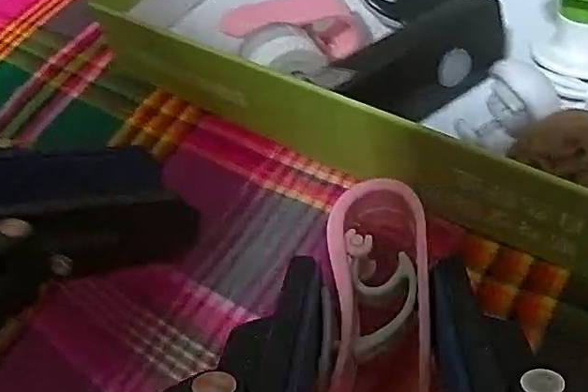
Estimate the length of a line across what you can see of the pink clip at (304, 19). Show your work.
Actual size ~ 4.5 cm
Edges: (240, 5), (367, 33)
Size in pixels = sqrt((367 - 240)**2 + (33 - 5)**2) = 130 px
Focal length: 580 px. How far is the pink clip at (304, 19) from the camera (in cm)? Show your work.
Distance from the camera = focal length * actual size / size in pixels = 580 * 4.5 / 130 = 20.1 cm
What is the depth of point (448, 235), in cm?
15.4
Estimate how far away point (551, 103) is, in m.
0.154
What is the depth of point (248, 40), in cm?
17.9
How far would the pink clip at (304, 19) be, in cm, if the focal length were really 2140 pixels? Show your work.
Distance from the camera = focal length * actual size / size in pixels = 2140 * 4.5 / 130 = 74.1 cm
